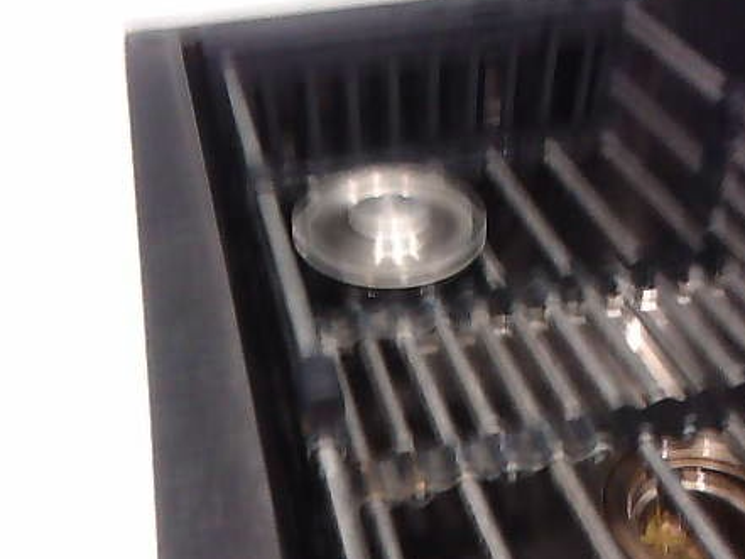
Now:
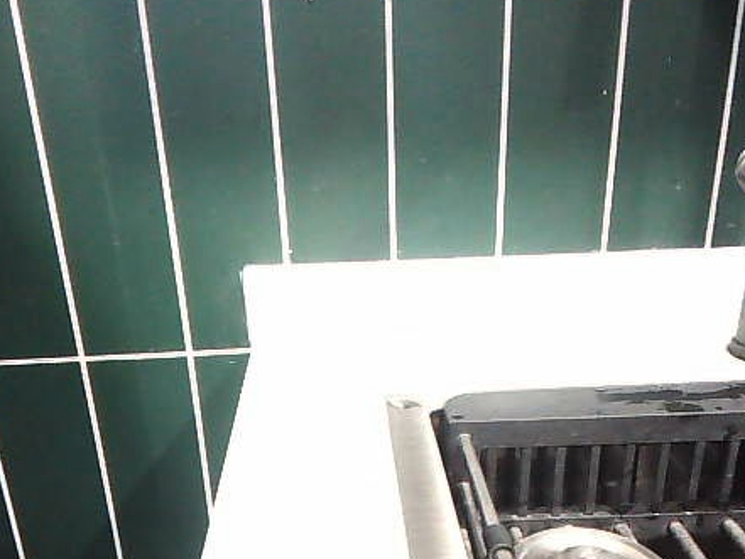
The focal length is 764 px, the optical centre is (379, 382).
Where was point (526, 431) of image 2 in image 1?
[305, 57]
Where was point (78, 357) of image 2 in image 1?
out of view
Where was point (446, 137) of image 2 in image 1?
out of view
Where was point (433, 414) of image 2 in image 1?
[187, 46]
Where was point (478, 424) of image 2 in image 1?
[244, 52]
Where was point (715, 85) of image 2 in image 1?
out of view
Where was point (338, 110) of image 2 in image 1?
out of view
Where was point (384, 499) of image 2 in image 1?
[111, 146]
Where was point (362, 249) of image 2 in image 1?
out of view
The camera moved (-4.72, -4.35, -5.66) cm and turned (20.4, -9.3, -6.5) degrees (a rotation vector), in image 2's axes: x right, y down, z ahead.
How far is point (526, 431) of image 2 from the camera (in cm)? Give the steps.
Match in image 1: (305, 57)
Lens distortion: small
Corrected for the turn = (305, 57) rotated by (-20.4, 9.3, 6.5) degrees = (451, 348)
Disparity in y = 348 − 431 = -83 px
Pixels from centre = 348 − 382 = -34 px
Depth = (focal length × move down − pixels from centre × move ahead) / disparity = (764 × (-4.35) − (-34) × (-5.66)) / (-83) = (-3323.4 − 192.44) / (-83) = -3515.84 / (-83) = 42.4 cm
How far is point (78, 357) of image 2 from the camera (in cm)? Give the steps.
Match in image 1: out of view, so can't triangulate
Estimated depth ≈ 56.5 cm
